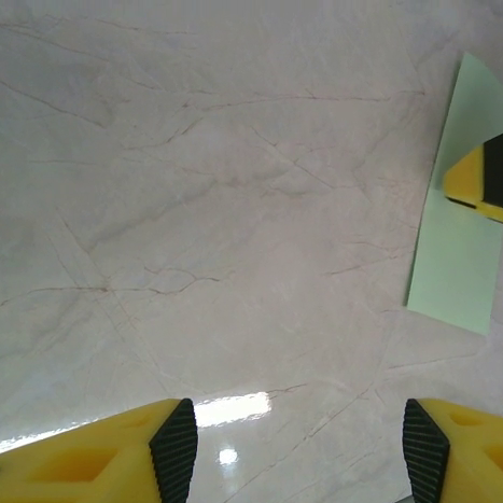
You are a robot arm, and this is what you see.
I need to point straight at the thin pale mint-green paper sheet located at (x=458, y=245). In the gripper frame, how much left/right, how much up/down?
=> right 12.2 centimetres / down 5.6 centimetres
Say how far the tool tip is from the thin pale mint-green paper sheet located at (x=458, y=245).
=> 25.8 centimetres
